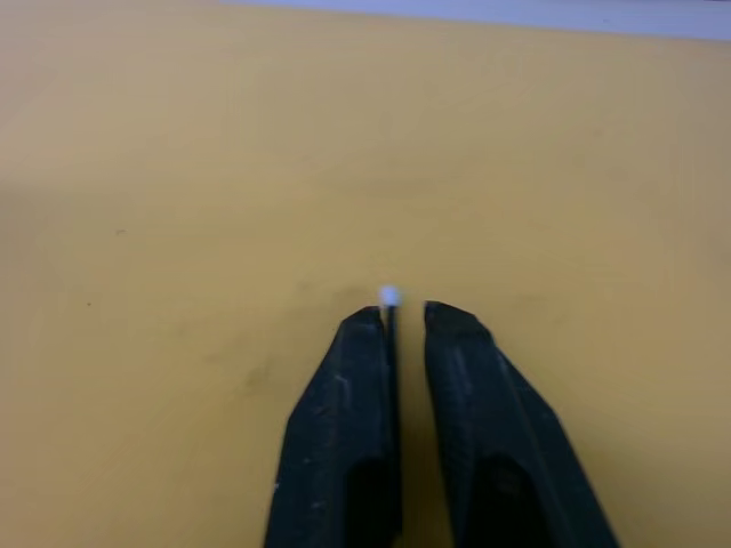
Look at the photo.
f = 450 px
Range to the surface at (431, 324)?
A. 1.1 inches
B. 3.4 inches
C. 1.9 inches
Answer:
B. 3.4 inches
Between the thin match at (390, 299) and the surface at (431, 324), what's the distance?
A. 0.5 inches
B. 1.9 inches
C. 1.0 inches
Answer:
C. 1.0 inches
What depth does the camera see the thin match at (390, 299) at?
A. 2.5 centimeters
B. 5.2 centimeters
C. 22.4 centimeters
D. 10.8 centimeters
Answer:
D. 10.8 centimeters
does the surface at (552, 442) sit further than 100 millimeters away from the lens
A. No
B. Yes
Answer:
A. No
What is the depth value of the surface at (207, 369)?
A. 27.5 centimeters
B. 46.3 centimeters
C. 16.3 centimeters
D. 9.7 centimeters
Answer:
D. 9.7 centimeters
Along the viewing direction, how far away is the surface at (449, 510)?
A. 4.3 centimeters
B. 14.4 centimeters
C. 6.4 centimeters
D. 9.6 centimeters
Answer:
C. 6.4 centimeters
